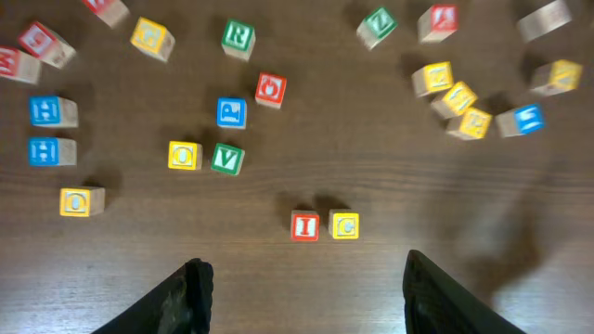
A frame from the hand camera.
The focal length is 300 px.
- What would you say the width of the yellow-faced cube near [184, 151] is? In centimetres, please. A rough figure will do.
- 4 centimetres
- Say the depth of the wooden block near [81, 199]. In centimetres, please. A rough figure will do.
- 33 centimetres
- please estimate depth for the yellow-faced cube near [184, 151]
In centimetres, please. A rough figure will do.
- 34 centimetres
